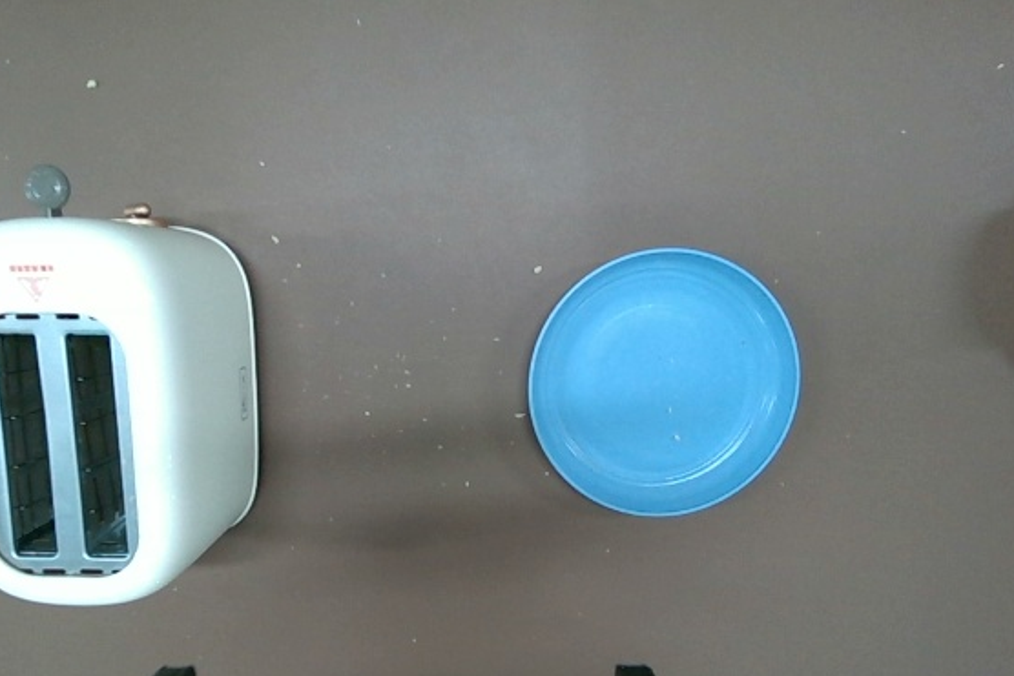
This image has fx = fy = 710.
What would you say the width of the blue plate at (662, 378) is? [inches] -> 7.8 inches
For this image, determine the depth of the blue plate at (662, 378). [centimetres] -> 53.3 centimetres
